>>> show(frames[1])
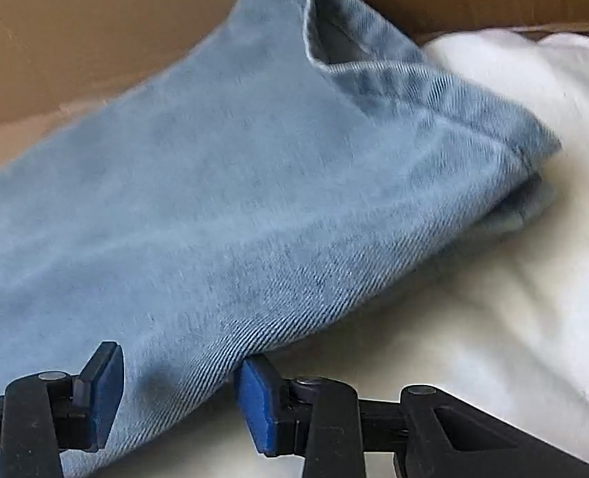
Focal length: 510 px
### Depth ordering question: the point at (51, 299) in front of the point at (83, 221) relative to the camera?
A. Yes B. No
A.

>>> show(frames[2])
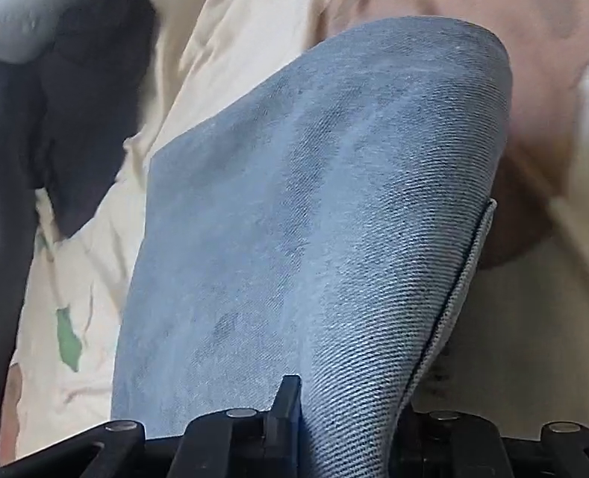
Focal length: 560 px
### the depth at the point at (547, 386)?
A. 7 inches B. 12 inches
A.

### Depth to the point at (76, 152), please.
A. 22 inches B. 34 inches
A.

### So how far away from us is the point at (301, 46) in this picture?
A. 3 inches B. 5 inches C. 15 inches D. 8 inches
C.

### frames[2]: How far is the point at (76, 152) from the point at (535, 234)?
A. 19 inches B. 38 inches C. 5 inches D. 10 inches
A.

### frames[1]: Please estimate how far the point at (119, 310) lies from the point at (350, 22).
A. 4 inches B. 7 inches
B.

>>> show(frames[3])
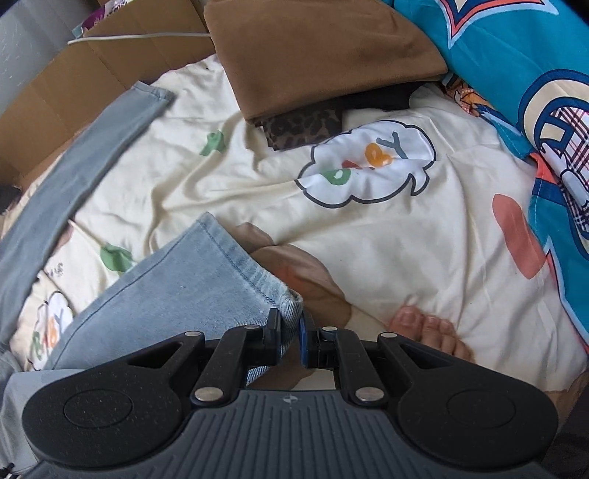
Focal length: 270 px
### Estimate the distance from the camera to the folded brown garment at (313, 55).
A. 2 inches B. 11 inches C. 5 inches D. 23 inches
B.

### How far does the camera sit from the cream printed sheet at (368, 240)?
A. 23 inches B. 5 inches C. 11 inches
C.

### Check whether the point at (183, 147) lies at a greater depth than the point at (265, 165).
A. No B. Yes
B.

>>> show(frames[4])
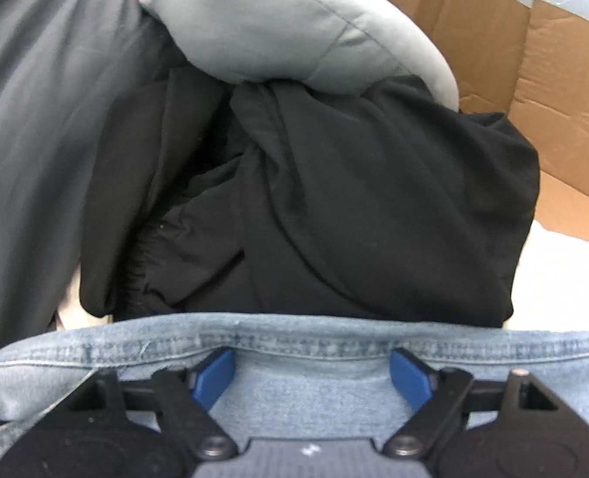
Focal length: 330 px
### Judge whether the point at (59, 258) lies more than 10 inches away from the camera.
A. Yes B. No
B.

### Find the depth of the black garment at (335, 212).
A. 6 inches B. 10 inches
A.

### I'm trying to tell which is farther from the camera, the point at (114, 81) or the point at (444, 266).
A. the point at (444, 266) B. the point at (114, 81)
B.

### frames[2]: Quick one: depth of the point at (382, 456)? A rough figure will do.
4 inches

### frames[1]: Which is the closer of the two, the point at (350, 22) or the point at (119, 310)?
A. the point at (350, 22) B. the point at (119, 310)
B.

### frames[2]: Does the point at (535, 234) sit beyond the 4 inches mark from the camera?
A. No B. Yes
B.

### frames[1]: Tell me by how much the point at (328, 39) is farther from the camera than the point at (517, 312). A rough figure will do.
3 inches

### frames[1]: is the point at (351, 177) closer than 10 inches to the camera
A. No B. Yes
B.

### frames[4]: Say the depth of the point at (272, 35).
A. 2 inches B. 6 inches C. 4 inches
B.

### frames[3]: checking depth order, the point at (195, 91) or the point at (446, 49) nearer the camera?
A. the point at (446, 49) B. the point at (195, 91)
A.

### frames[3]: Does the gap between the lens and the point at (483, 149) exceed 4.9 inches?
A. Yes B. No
A.

